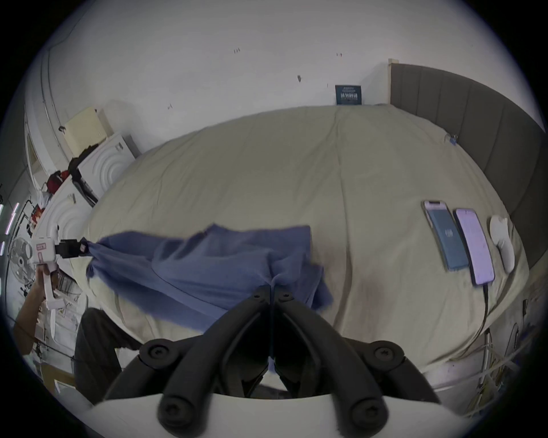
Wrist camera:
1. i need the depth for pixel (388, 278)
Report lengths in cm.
Maybe 16.6 centimetres.
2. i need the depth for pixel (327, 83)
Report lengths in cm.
Maybe 76.4 centimetres.
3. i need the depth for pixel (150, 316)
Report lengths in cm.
Maybe 18.8 centimetres.
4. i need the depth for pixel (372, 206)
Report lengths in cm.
Maybe 24.2 centimetres.
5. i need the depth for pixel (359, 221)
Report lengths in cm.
Maybe 23.1 centimetres.
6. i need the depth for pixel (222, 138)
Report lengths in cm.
Maybe 60.7 centimetres.
